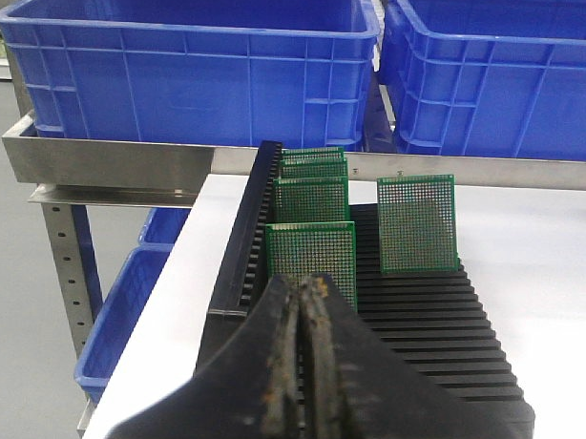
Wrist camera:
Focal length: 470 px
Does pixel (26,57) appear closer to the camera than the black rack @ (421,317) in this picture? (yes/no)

no

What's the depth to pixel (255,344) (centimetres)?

8.7 centimetres

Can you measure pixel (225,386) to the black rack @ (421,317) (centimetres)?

27.8 centimetres

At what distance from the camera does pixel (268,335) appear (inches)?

3.6 inches

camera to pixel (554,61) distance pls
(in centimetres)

50.6 centimetres

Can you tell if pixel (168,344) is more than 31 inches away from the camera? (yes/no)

no

